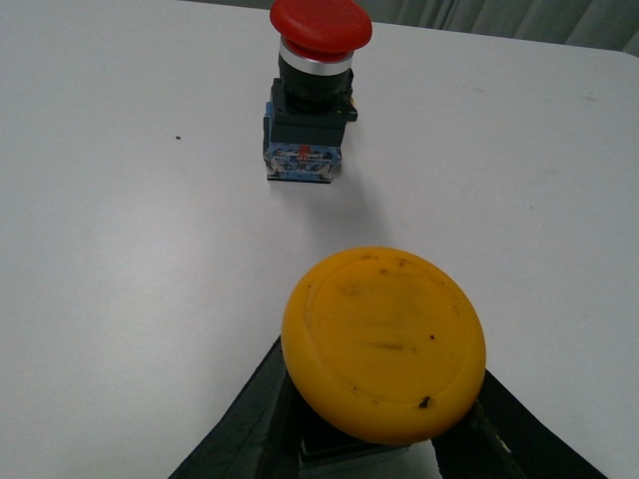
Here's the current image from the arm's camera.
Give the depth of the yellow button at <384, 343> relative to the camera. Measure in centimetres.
6.7
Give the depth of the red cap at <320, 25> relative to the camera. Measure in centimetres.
13.6
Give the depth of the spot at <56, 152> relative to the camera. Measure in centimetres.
17.8
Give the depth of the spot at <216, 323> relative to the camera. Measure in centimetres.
14.6
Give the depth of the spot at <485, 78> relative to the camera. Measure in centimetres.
28.4
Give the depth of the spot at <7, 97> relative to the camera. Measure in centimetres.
19.2
